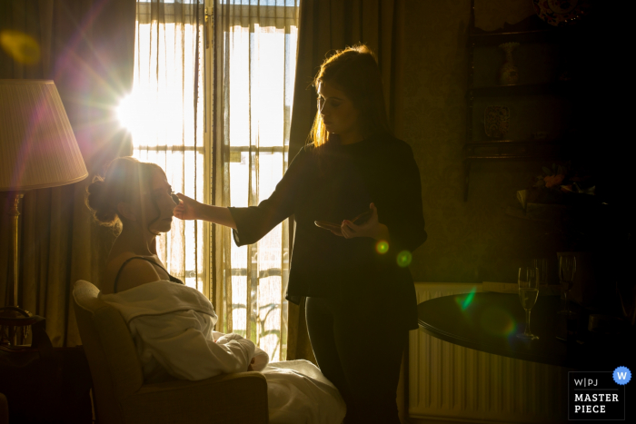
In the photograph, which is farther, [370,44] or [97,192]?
[370,44]

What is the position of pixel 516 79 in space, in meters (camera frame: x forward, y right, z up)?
(2.29, 1.05, 0.70)

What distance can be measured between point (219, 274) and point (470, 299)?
1368mm

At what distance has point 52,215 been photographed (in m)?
2.33

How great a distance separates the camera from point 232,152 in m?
2.44

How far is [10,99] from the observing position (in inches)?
61.6

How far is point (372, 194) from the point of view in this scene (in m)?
1.42

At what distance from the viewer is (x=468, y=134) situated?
93.0 inches

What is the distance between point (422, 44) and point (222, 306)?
1.86 m

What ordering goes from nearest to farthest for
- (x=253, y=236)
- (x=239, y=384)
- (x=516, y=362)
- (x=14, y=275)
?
(x=239, y=384)
(x=253, y=236)
(x=14, y=275)
(x=516, y=362)

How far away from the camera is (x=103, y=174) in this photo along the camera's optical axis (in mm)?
2361

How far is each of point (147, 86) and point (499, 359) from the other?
93.8 inches

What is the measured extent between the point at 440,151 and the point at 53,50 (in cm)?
219

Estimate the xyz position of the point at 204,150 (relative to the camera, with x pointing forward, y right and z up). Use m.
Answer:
(2.46, -0.64, 0.35)

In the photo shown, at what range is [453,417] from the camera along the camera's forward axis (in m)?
2.26

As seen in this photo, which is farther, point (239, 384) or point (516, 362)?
point (516, 362)

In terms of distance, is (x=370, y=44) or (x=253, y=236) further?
(x=370, y=44)

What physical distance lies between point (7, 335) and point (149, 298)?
4.55 ft

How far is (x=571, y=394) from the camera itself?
1436mm

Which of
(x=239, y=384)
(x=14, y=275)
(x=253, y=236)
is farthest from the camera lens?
(x=14, y=275)

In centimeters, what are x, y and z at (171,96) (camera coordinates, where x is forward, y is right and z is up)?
(243, -82, 65)

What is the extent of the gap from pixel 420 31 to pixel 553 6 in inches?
26.2

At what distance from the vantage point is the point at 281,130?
2424 millimetres
